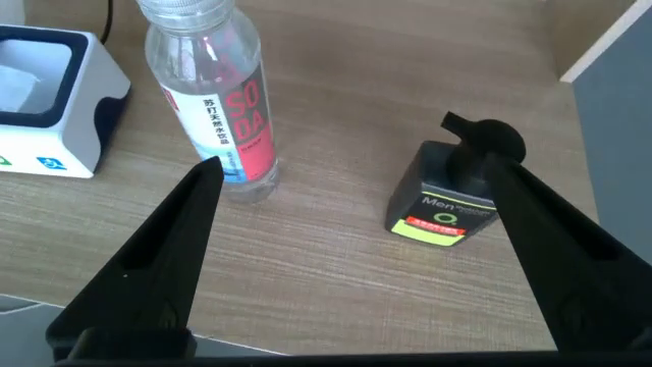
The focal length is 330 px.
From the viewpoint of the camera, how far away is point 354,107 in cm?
35.6

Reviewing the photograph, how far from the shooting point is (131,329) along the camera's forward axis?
0.062 meters

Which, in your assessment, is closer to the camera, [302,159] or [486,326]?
[486,326]

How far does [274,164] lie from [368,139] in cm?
11.4

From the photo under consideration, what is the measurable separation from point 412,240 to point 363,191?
62mm

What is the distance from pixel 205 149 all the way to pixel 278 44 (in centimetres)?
22.6

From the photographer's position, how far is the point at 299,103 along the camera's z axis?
0.353 meters

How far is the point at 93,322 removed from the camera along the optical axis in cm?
6.3

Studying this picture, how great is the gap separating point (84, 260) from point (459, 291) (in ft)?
1.030

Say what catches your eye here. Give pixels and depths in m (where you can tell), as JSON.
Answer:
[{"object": "pump bottle", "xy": [447, 199], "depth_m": 0.208}, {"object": "water bottle", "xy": [217, 97]}]

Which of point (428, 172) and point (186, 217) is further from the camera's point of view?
point (428, 172)

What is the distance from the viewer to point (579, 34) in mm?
383

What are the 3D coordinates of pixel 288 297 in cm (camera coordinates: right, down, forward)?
(-3.0, 9.3, 26.9)

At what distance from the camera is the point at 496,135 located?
0.577ft

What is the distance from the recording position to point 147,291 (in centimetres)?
6.9

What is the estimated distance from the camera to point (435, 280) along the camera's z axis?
0.282m

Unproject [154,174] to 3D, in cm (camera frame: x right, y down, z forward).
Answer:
(-15.8, -0.6, 30.7)

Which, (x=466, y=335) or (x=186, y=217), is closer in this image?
(x=186, y=217)
